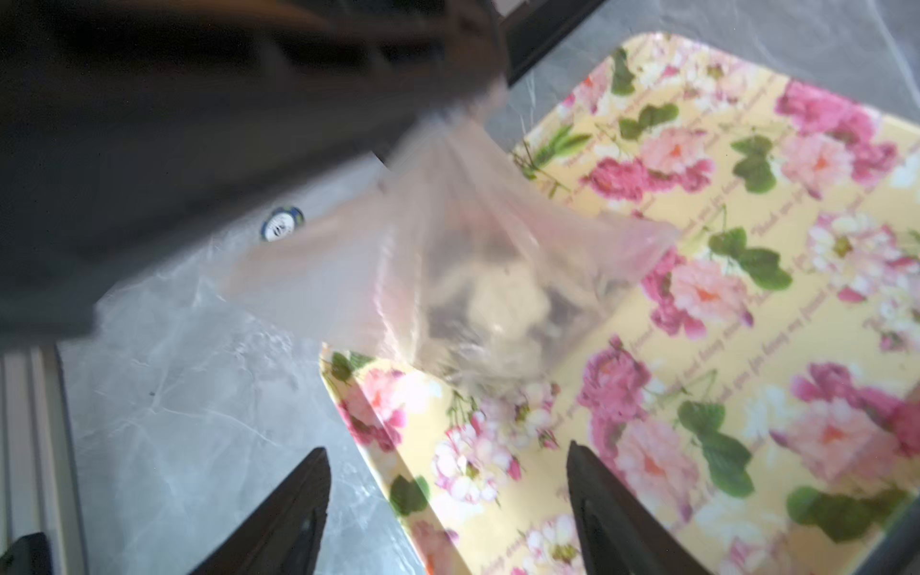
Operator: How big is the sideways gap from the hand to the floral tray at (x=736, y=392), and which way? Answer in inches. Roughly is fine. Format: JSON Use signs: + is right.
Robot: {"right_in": 5}
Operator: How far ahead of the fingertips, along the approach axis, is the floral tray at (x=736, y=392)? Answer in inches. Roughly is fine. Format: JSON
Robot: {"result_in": 2}
